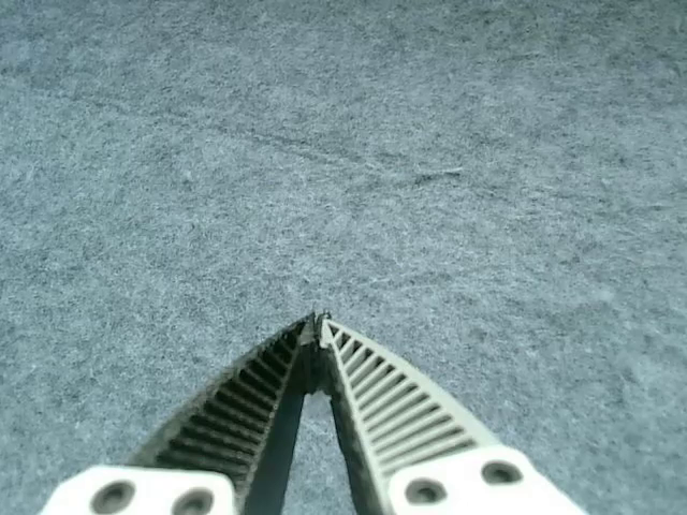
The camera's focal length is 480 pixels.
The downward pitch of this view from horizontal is 64°.
